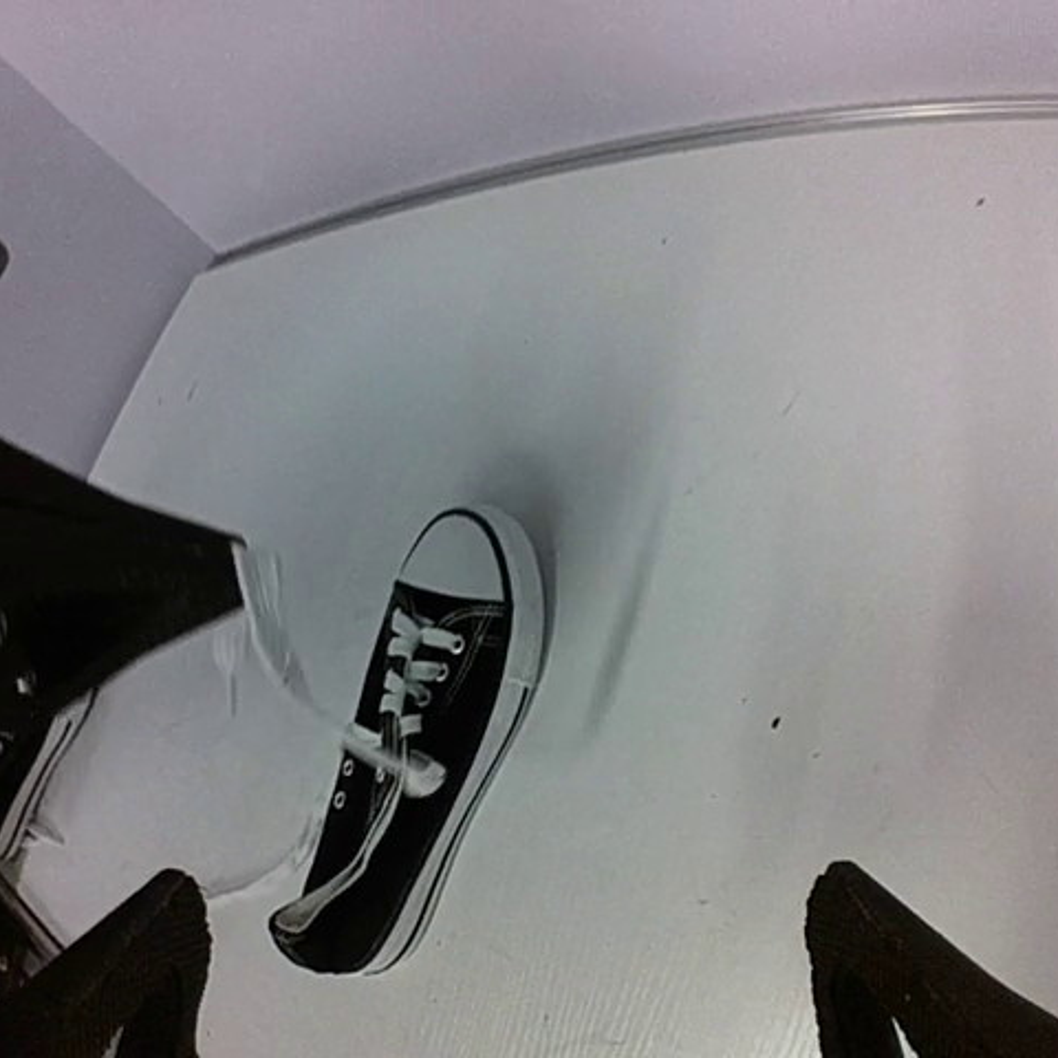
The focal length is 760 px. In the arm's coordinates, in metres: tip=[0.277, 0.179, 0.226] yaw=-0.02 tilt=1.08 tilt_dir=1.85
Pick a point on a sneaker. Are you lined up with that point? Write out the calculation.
Sneaker: pixel (452, 671)
Spot straight below the gripper: (789, 913)
Gap right in the picture ≈ -0.143 m
Gap up in the picture ≈ 0.126 m
Picture right, in the arm's axes = (cos(yaw), sin(yaw)) = (cos(-0.02), sin(-0.02)) = (1.000, -0.020)
Picture up, in the arm's axes = (-sin(yaw), cos(yaw)) = (0.020, 1.000)
Move = gap right × picture right + gap up × picture up = -0.143 × (1.000, -0.020) + 0.126 × (0.020, 1.000) = (-0.140, 0.129) m
Target = tip + move = (0.277, 0.179) + (-0.140, 0.129) = (0.137, 0.308) m
Length of the move = √((-0.140)² + 0.129²) = 0.190 m
Lined up (within 0.02 m)? 0.190 ≥ 0.02, so no
